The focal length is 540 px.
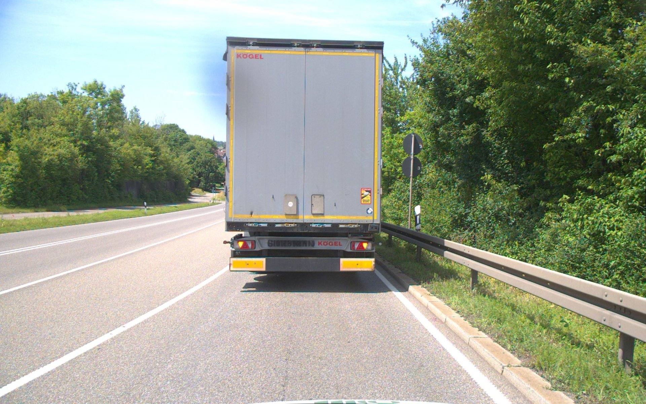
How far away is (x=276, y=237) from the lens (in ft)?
36.3

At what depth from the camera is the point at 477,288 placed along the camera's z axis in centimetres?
822

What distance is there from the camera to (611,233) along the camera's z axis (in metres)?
8.52

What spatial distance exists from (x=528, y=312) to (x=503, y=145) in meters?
9.12

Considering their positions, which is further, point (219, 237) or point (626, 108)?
point (219, 237)

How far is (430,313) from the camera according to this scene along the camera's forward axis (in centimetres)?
736

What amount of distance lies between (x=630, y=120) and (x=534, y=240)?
149 inches

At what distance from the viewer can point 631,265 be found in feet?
26.9

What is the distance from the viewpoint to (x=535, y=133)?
1295 cm

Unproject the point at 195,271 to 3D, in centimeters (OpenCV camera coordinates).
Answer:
(-278, 145, 1141)

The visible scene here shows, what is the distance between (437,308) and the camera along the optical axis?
7.40m

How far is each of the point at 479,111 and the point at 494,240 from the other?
3.78 m

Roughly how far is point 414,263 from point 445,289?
125 inches

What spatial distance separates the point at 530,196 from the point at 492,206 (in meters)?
2.07

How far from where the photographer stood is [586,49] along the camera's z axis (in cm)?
663

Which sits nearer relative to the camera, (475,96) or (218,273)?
(218,273)

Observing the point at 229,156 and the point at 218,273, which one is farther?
the point at 218,273

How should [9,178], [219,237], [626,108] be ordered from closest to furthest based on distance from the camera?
1. [626,108]
2. [219,237]
3. [9,178]

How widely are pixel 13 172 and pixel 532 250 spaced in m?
39.5

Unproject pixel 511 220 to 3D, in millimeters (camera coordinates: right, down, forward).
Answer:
(4921, 558, 14594)

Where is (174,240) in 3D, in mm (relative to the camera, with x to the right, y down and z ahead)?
(-5366, 1375, 18928)

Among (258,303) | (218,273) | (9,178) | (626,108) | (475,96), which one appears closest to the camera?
(258,303)

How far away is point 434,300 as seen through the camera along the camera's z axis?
7.84 metres
